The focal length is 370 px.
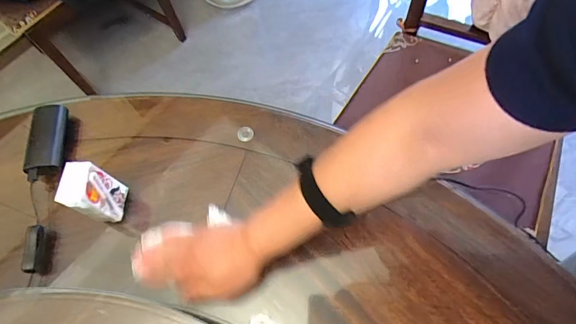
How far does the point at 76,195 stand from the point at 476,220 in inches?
19.45

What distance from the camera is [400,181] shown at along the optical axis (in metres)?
0.349

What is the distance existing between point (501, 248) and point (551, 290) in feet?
0.224

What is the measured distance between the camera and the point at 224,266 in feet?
1.383

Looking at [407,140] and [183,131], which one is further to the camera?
[183,131]

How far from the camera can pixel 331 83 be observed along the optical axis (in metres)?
1.428

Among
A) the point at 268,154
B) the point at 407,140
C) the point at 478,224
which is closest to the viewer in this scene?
the point at 407,140

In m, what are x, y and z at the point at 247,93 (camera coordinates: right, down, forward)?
(-0.163, -0.275, 1.486)

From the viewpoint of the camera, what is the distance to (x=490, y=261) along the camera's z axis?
45.9cm

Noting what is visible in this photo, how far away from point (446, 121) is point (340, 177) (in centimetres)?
11.0

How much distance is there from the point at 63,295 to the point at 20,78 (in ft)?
4.375

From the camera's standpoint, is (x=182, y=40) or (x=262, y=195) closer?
(x=262, y=195)

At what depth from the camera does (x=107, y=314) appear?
1.280ft

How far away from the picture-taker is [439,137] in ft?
1.003

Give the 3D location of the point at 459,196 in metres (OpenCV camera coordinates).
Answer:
(0.227, 0.045, 0.493)

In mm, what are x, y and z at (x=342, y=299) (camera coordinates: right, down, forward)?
(67, 168, 454)

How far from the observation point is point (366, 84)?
0.915 m

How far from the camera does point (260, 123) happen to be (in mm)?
566

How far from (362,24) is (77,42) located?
45.92 inches

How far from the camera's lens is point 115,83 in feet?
5.131

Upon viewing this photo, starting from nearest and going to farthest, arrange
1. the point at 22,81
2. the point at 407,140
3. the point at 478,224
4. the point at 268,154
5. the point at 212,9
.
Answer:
the point at 407,140, the point at 478,224, the point at 268,154, the point at 22,81, the point at 212,9

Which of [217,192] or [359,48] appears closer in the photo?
[217,192]

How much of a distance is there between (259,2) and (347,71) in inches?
21.17
